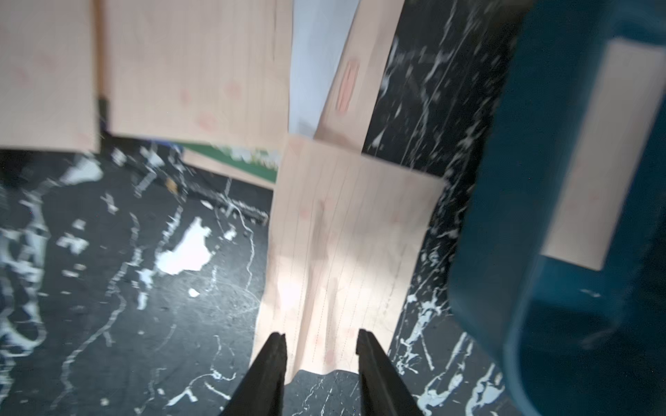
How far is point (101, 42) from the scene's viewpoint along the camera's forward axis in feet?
0.394

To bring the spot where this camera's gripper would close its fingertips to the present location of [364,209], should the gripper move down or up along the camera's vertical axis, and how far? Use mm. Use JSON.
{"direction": "up", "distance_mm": 52}

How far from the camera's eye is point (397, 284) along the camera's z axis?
0.160 meters

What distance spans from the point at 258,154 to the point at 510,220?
0.135 meters

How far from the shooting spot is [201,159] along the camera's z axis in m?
0.138

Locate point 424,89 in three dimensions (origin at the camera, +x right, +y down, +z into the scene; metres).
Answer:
(0.065, -0.073, 0.150)

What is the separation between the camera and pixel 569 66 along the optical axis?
10.0 cm

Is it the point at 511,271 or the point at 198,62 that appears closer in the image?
the point at 511,271

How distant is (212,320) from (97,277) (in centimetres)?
7.4

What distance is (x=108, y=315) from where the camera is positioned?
0.493 feet

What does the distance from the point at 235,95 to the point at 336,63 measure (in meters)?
0.062

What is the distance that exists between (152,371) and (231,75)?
0.607ft

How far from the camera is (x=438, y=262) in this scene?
0.540 ft

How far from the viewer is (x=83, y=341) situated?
5.94 inches

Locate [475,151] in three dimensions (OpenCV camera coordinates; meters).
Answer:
(0.103, -0.038, 0.157)

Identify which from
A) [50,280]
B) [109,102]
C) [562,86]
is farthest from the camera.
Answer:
[50,280]

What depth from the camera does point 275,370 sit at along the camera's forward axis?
7.8 centimetres

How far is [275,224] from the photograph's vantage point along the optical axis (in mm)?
143

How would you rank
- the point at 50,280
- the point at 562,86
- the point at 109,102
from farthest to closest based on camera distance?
the point at 50,280 → the point at 109,102 → the point at 562,86

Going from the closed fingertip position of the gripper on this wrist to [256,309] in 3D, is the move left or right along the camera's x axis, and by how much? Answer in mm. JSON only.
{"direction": "left", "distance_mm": 45}

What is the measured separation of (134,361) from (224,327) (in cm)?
6.2

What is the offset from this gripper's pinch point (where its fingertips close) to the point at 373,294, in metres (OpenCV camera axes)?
(0.034, 0.003, 0.066)

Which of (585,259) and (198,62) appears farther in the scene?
(585,259)

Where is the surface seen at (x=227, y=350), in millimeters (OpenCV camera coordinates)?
(-65, 89, 159)

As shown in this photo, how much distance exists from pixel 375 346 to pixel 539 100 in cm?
13.1

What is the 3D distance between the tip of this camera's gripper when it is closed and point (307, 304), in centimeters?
6.0
